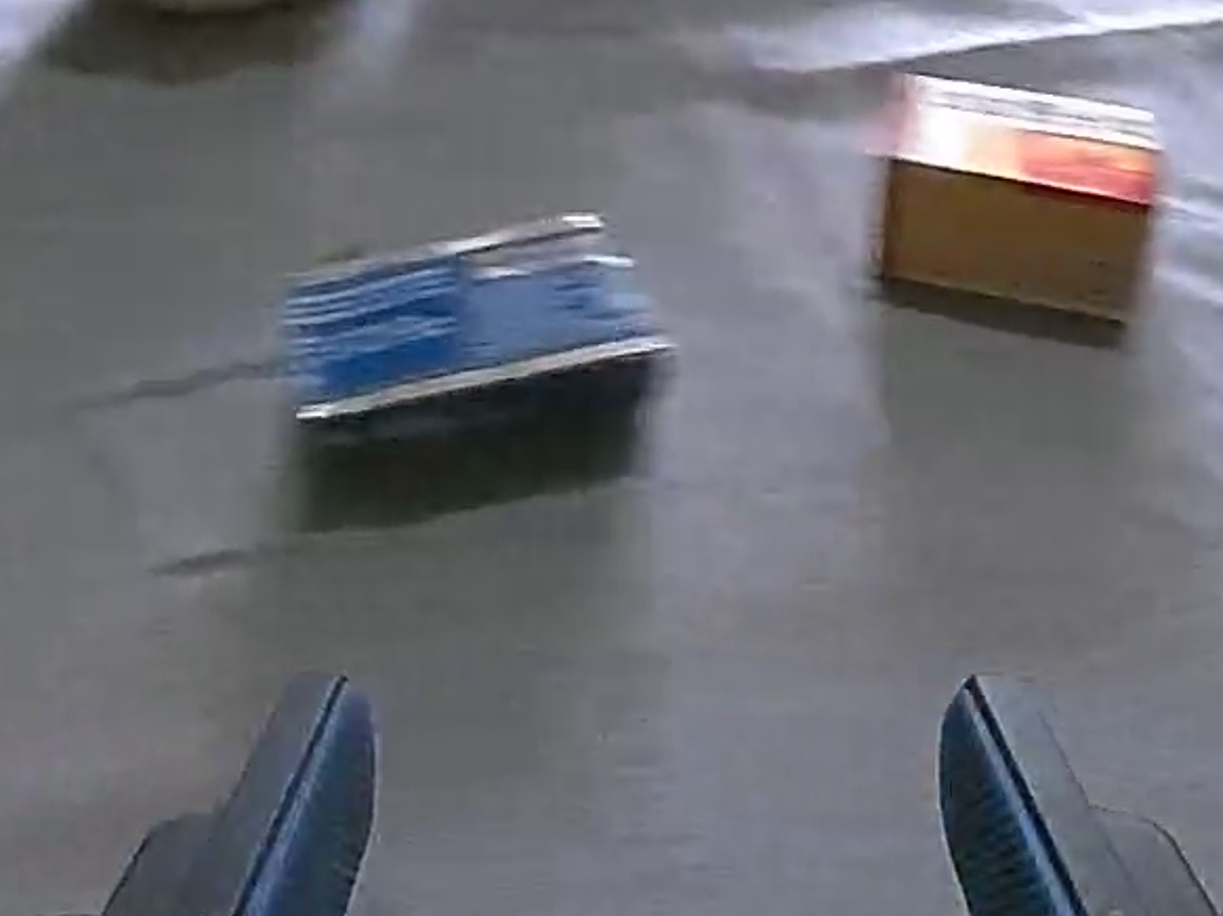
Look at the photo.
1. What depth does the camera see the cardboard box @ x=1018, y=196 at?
Roughly 0.35 meters.
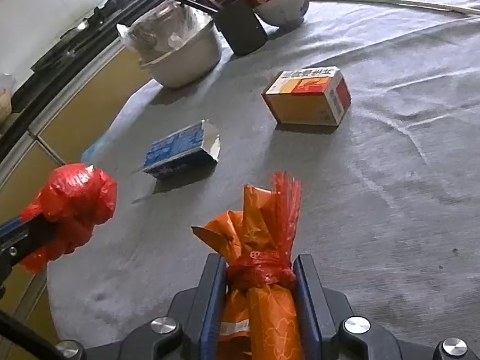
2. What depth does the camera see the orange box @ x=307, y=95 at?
Roughly 0.33 meters.
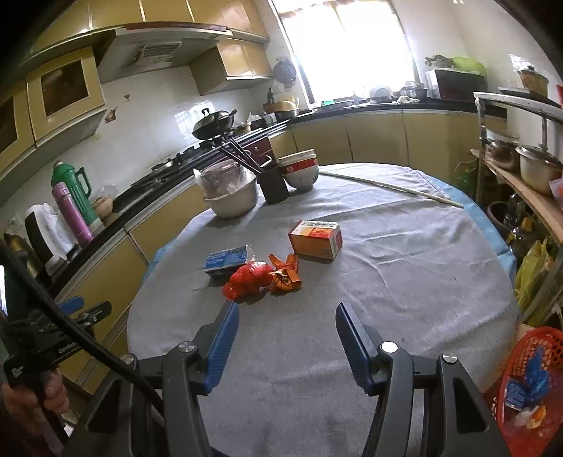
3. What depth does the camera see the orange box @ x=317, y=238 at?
Roughly 0.36 meters.
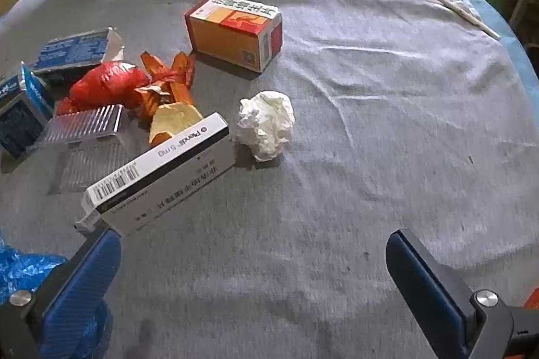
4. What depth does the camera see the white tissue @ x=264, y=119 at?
Roughly 0.23 meters.
